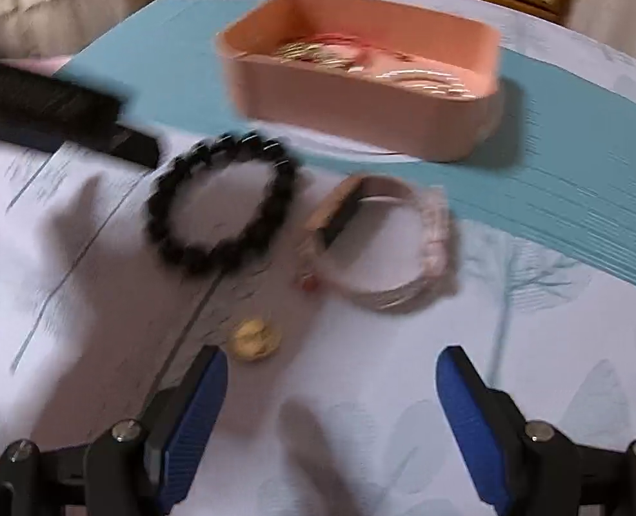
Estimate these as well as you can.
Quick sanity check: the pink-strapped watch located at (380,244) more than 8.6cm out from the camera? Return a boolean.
True
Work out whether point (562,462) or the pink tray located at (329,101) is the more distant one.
That would be the pink tray located at (329,101).
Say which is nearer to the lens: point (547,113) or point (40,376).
Point (40,376) is in front.
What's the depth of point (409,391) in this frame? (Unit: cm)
About 15.1cm.
